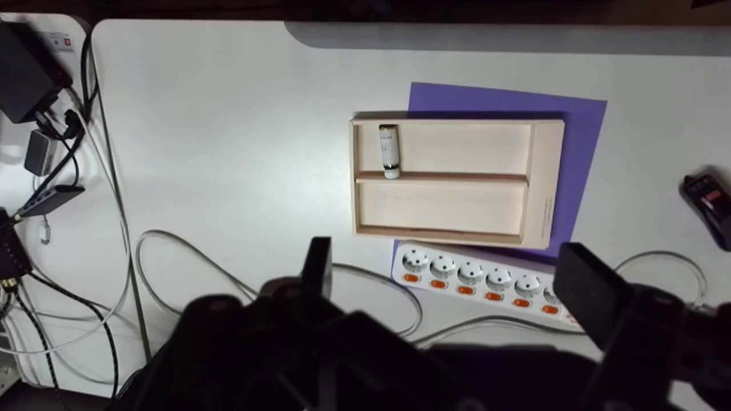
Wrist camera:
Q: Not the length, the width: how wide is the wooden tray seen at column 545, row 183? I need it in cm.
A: about 18.3 cm
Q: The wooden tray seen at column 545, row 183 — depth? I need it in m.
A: about 0.586 m
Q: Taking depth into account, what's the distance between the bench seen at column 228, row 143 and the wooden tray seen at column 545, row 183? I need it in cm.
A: about 48.0 cm
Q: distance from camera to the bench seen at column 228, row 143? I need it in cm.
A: about 66.2 cm
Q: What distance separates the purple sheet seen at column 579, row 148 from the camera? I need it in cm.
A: about 57.6 cm
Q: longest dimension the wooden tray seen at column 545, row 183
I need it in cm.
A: about 29.4 cm
